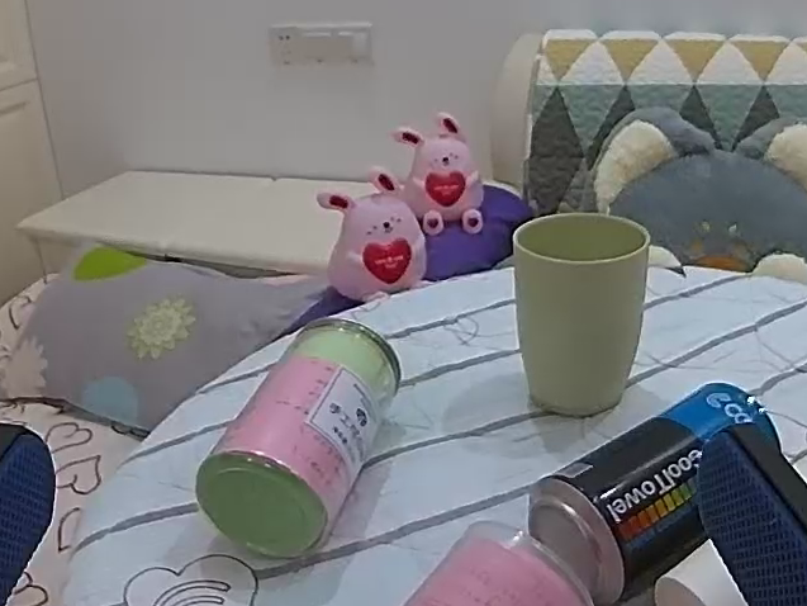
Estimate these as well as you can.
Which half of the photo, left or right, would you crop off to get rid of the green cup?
right
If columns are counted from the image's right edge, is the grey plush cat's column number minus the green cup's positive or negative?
negative
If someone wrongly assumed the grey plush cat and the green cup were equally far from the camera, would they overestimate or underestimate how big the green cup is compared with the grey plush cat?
overestimate
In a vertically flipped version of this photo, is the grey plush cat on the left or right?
right
